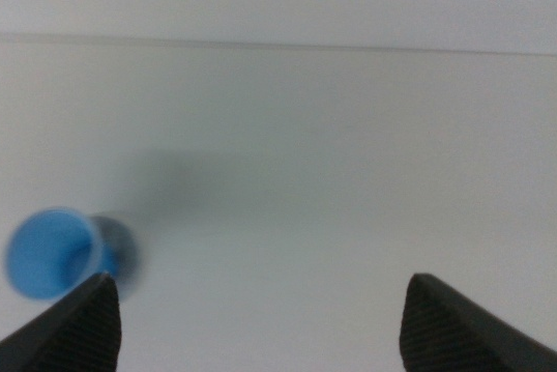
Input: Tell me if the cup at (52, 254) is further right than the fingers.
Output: no
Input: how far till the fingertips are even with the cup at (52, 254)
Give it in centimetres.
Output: 24.3
